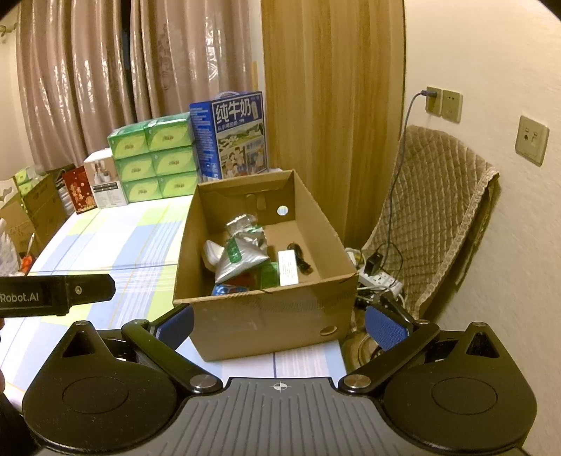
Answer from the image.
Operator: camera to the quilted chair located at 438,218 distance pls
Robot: 64.7 cm
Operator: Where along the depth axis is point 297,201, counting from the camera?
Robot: 58.1 cm
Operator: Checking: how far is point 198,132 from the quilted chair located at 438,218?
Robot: 72.4 cm
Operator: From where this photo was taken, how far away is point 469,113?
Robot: 50.5 cm
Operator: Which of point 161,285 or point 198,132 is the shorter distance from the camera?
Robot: point 161,285
